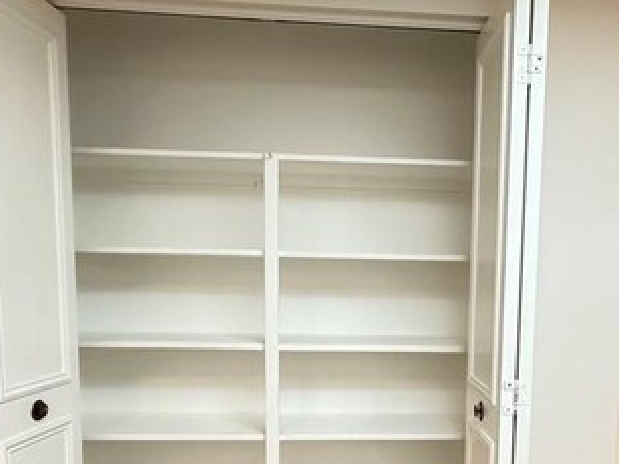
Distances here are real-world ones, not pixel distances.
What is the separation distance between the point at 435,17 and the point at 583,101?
538mm

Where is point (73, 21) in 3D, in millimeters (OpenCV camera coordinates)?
(-868, -769, 2527)

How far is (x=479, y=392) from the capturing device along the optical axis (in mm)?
1697

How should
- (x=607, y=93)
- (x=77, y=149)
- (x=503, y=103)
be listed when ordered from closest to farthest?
(x=503, y=103), (x=607, y=93), (x=77, y=149)

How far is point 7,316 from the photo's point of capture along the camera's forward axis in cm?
167

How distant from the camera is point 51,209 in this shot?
189 centimetres

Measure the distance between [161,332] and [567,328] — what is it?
157 cm

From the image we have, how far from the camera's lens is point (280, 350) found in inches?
81.6

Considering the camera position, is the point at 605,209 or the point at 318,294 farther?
the point at 318,294

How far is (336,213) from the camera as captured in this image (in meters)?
2.38

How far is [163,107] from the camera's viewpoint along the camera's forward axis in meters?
2.48

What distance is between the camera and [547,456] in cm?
173

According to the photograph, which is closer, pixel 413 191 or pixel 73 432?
pixel 73 432

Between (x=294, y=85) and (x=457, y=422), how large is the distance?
1506 mm

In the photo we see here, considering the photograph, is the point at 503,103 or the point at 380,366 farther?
the point at 380,366

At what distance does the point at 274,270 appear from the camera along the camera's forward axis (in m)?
2.05

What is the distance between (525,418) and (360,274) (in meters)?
1.07

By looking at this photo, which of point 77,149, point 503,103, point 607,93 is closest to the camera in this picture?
point 503,103

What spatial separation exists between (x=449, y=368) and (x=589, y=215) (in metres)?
0.87

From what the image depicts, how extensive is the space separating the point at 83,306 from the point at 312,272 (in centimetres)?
92

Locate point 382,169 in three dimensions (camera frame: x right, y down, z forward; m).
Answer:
(0.29, -0.22, 2.23)

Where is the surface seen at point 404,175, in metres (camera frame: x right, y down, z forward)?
(0.39, -0.21, 2.29)

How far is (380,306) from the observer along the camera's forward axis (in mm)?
2341
